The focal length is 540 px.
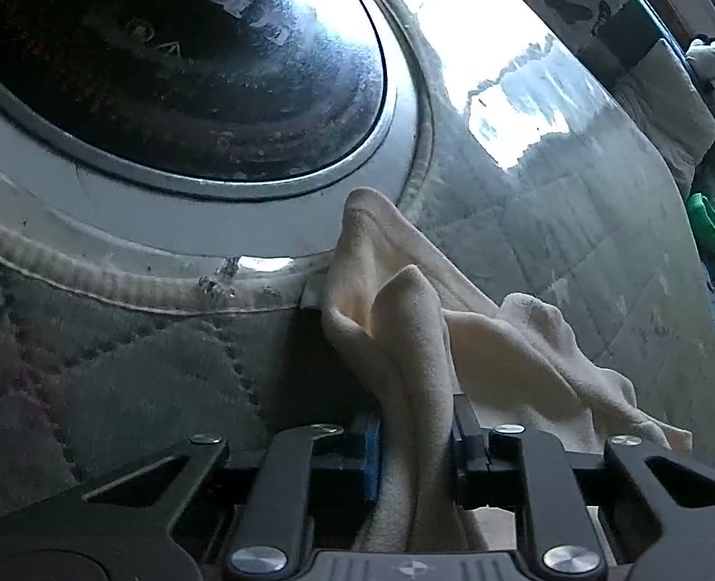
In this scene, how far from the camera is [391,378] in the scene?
0.514 feet

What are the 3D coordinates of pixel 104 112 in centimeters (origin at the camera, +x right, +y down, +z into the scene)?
(-8.6, -5.8, 15.7)

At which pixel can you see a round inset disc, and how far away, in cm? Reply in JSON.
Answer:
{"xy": [159, 37], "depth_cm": 18.3}

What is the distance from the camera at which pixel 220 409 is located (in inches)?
5.79

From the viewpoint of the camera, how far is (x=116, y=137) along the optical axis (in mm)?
158

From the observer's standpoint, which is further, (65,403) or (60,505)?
(65,403)

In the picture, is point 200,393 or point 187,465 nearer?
point 187,465

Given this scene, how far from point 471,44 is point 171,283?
0.303 m

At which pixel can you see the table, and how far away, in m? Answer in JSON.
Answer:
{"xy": [556, 215], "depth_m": 0.330}

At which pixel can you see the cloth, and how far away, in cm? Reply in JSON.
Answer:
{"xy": [412, 345], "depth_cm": 15.7}

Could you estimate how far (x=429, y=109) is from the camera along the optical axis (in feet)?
0.932

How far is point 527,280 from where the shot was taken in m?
0.277

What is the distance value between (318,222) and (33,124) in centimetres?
11.1

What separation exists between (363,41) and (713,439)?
17.24 inches

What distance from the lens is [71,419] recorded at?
11.8 cm

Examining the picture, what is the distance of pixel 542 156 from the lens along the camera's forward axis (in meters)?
0.355

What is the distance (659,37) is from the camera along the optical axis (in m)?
1.728

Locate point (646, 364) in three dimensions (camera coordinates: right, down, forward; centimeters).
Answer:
(20.7, 5.5, 34.3)

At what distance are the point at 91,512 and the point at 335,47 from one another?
0.243 metres

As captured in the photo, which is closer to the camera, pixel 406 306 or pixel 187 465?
pixel 187 465
